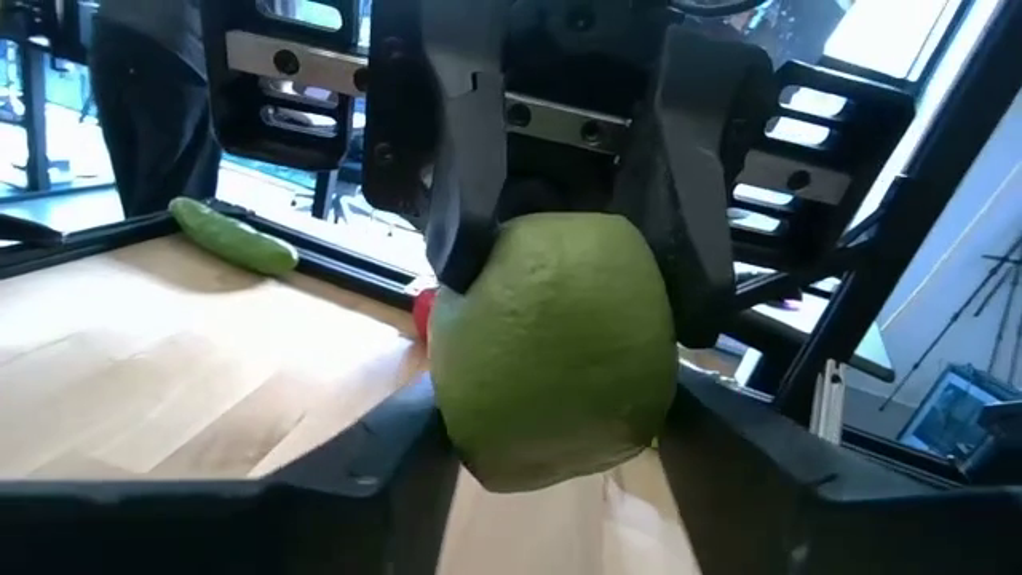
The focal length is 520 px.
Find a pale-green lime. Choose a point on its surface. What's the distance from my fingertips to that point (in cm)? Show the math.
Where the fingertips would meet: at (563, 383), depth ≈ 11.0 cm
Pale-green lime: at (551, 342), depth ≈ 7.5 cm
Ahead = object depth - fingertip depth = 7.5 - 11.0 = -3.5 cm
Right of the fingertips ≈ -0.5 cm
Down from the fingertips ≈ -1.2 cm
Straight-line distance = √(ahead² + right² + down²) = √((-3.5)² + (-0.5)² + (-1.2)²) = 3.7 cm
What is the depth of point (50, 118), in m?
2.547
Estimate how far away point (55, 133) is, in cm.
264.1
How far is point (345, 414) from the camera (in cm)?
40.6
